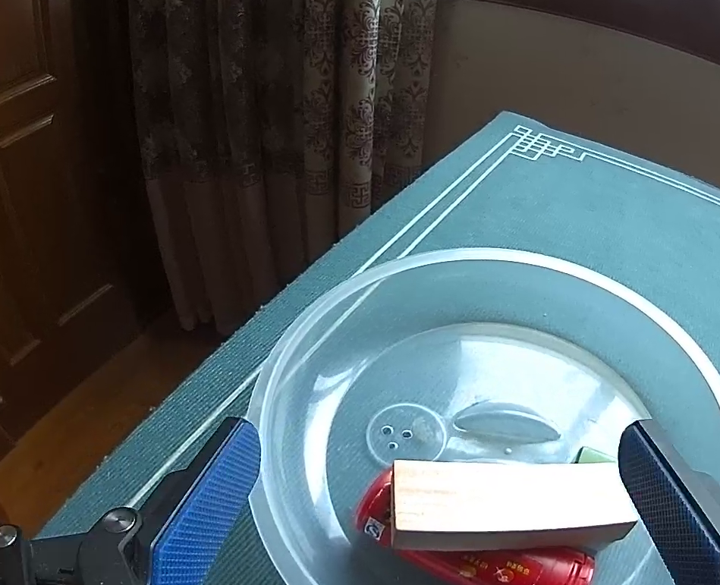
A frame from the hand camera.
**Please tell me the depth of point (71,156) as seen from the camera.
(1) 0.862 meters
(2) 1.954 meters
(3) 0.572 meters
(4) 1.297 meters**
1

**What's the range from the camera to point (70,37)?
(1) 0.726 meters
(2) 1.218 meters**
1

**What's the z-distance of point (584,199) from the camera?
(1) 0.087 meters
(2) 0.179 meters
(3) 0.367 meters**
3

**which of point (346,33) and point (501,290) does the camera see from farther away
(1) point (346,33)
(2) point (501,290)**
1

**I'd like the distance from the camera to point (161,475).
(1) 0.194 meters
(2) 0.329 meters**
1

**Where along the depth axis is point (573,87), counting from the camera?
(1) 0.353 meters
(2) 0.624 meters**
2

